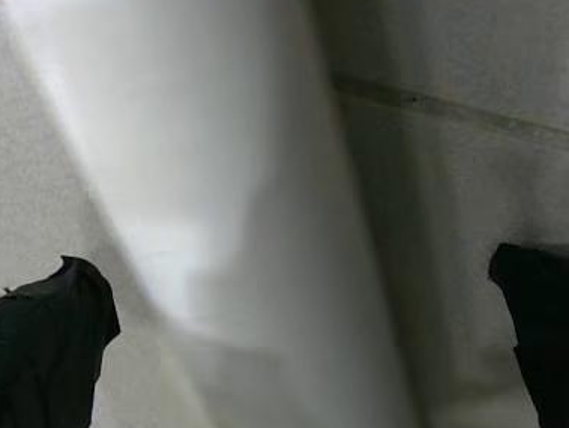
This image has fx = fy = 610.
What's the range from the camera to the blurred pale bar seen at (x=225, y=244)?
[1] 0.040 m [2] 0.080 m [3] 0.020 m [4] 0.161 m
2
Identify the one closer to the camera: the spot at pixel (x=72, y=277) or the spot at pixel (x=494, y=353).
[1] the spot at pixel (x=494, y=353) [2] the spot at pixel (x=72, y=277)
2
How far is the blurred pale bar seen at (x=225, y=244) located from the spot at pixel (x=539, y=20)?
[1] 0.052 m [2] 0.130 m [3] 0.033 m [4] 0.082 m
1
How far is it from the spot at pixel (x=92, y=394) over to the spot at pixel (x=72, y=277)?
0.017 m.
